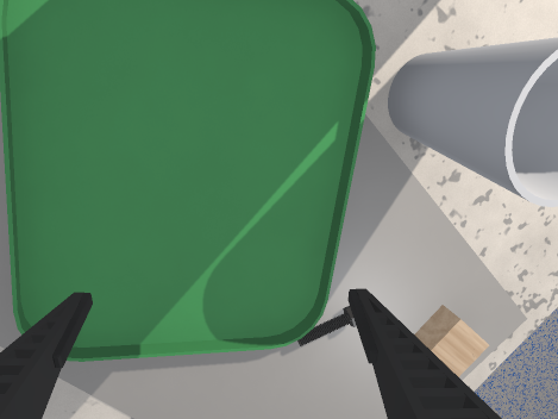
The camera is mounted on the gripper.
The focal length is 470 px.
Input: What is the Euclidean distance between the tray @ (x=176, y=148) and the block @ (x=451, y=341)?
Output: around 8.8 in
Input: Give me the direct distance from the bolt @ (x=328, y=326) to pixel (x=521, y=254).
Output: around 6.0 in
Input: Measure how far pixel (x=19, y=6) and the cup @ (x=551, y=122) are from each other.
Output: around 9.5 in
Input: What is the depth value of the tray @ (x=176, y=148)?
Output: around 9.2 in
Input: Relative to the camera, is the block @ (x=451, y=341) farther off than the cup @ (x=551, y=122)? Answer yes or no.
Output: yes
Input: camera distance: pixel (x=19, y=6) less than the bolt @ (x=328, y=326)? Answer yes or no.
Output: yes
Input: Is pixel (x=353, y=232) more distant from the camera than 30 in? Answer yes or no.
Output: no
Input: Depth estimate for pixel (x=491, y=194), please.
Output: around 12.5 in
